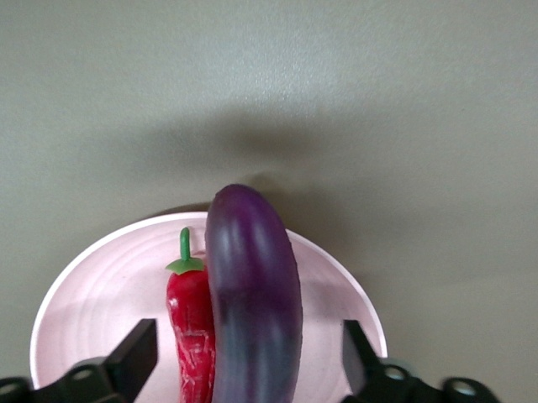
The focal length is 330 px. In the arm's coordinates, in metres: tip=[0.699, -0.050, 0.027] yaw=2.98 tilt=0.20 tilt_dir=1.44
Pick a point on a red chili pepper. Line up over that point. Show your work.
Red chili pepper: at (192, 327)
Spot straight below the gripper: (251, 328)
Error right in the picture ≈ -0.028 m
Error up in the picture ≈ 0.006 m
Picture right, in the arm's axes = (cos(yaw), sin(yaw)) = (cos(2.98), sin(2.98)) = (-0.987, 0.161)
Picture up, in the arm's axes = (-sin(yaw), cos(yaw)) = (-0.161, -0.987)
Move = error right × picture right + error up × picture up = -0.028 × (-0.987, 0.161) + 0.006 × (-0.161, -0.987) = (0.027, -0.010) m
Target = tip + move = (0.699, -0.050) + (0.027, -0.010) = (0.726, -0.060) m
Length of the move = √(0.027² + (-0.010)²) = 0.029 m
Lined up already (within 0.02 m)? 0.029 ≥ 0.02, so no
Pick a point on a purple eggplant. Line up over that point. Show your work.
Purple eggplant: at (252, 294)
Spot straight below the gripper: (251, 328)
Error right in the picture ≈ 0.004 m
Error up in the picture ≈ 0.042 m
Picture right, in the arm's axes = (cos(yaw), sin(yaw)) = (cos(2.98), sin(2.98)) = (-0.987, 0.161)
Picture up, in the arm's axes = (-sin(yaw), cos(yaw)) = (-0.161, -0.987)
Move = error right × picture right + error up × picture up = 0.004 × (-0.987, 0.161) + 0.042 × (-0.161, -0.987) = (-0.011, -0.041) m
Target = tip + move = (0.699, -0.050) + (-0.011, -0.041) = (0.688, -0.091) m
Length of the move = √((-0.011)² + (-0.041)²) = 0.042 m
Lined up already (within 0.02 m)? 0.042 ≥ 0.02, so no
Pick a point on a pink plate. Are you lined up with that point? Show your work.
Pink plate: at (101, 294)
Spot straight below the gripper: (251, 328)
Error right in the picture ≈ -0.084 m
Error up in the picture ≈ 0.009 m
Picture right, in the arm's axes = (cos(yaw), sin(yaw)) = (cos(2.98), sin(2.98)) = (-0.987, 0.161)
Picture up, in the arm's axes = (-sin(yaw), cos(yaw)) = (-0.161, -0.987)
Move = error right × picture right + error up × picture up = -0.084 × (-0.987, 0.161) + 0.009 × (-0.161, -0.987) = (0.081, -0.022) m
Target = tip + move = (0.699, -0.050) + (0.081, -0.022) = (0.780, -0.072) m
Length of the move = √(0.081² + (-0.022)²) = 0.084 m
Lined up (within 0.02 m)? 0.084 ≥ 0.02, so no
